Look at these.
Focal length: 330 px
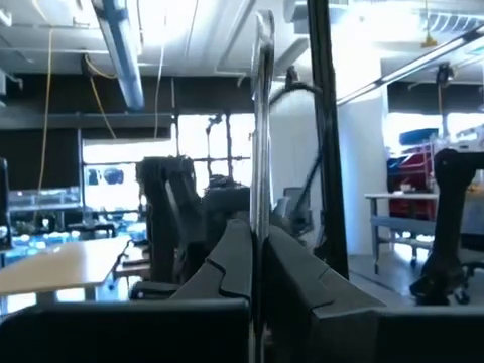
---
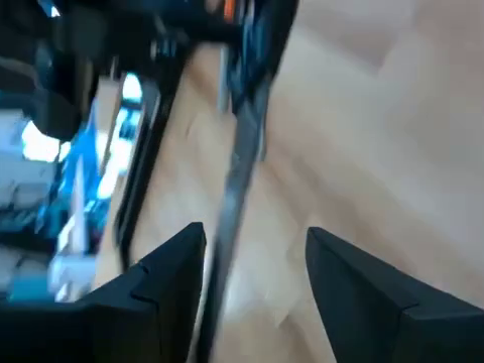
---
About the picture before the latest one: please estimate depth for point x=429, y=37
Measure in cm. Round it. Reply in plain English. Looks like 369 cm.
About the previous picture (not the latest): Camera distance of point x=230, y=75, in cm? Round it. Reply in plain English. It's about 489 cm away.
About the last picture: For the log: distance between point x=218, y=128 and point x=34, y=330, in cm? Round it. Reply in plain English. About 34 cm.
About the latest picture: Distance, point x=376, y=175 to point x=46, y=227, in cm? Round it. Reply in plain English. They're about 444 cm apart.
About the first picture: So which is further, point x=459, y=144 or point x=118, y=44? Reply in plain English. Looks like point x=459, y=144.
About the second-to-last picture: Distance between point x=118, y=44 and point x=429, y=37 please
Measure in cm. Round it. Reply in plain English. Estimated: 331 cm.
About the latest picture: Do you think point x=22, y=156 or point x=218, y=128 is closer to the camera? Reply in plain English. The closer one is point x=218, y=128.
